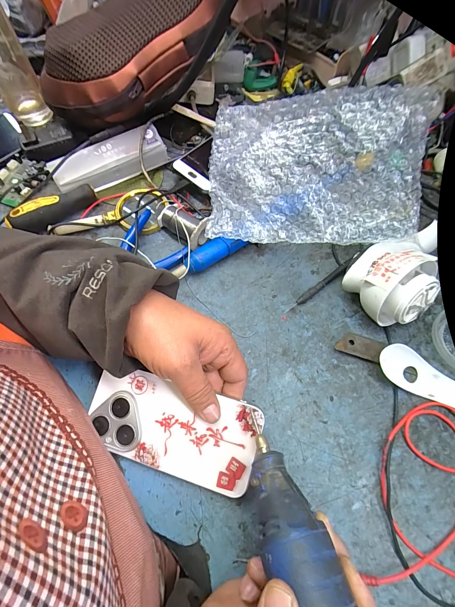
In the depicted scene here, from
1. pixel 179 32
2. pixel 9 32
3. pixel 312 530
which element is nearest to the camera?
pixel 312 530

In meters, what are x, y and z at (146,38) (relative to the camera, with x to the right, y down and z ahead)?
(-0.099, -0.321, 0.349)

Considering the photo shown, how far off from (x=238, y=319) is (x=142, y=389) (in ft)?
0.42

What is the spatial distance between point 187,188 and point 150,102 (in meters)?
0.12

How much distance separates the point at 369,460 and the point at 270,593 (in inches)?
6.38

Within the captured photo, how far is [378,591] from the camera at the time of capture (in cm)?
23.5

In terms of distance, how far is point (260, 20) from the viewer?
19.89 inches

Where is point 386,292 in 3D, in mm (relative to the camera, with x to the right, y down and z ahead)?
(151, -10, 274)

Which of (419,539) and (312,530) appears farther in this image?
(419,539)

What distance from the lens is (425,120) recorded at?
0.28 m

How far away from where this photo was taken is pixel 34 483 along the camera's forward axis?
0.503 feet

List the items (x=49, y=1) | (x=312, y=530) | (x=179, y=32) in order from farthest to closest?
(x=49, y=1) > (x=179, y=32) > (x=312, y=530)

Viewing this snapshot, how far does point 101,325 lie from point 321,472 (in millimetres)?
238

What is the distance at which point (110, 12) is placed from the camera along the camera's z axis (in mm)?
345

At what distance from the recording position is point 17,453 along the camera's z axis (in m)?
0.15

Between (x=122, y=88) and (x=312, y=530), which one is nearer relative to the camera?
(x=312, y=530)

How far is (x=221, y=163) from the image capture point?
349 millimetres

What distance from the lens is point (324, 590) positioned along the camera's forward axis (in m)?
0.16

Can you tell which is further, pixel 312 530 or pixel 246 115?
pixel 246 115

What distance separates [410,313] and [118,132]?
43.4 cm

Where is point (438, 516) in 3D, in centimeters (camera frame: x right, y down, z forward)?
(18.7, 18.8, 25.5)

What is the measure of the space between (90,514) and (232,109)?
0.42 meters

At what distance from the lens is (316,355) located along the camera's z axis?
0.32 meters
